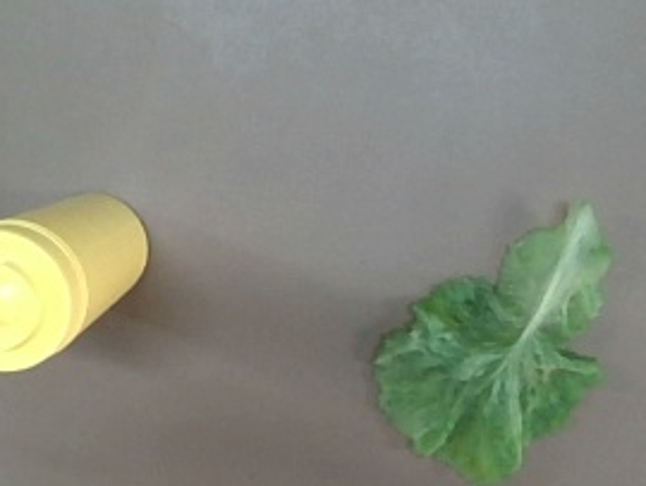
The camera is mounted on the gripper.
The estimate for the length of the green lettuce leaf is 16 cm.
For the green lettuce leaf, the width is 10 cm.
